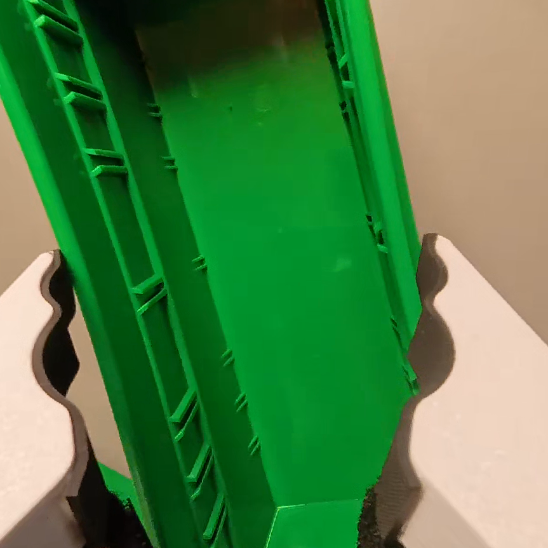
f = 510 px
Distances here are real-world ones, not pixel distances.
(1) From pixel (416, 344), how far is pixel (390, 42)? Reply in plain English.
Solution: Estimated: 18.8 cm.
(2) am i right that pixel (227, 76) is further from camera than pixel (486, 66)
Solution: Nope.
(3) Please report the distance between the lens and pixel (468, 34). Reply in plain English.
Solution: Roughly 24.7 cm.
(4) Camera distance of pixel (4, 251)? Reply in plain English.
Solution: About 27.8 cm.
(5) Depth estimate for pixel (416, 344), please. Reply in plain English.
Solution: Pixel (416, 344) sits about 10.8 cm away.
(6) Where along the depth axis is pixel (406, 481), counting from the camera? Reply in plain English.
Solution: That's 7.1 cm.
(7) What depth does the camera see pixel (390, 42) at? Reply in plain English.
Solution: Roughly 24.9 cm.
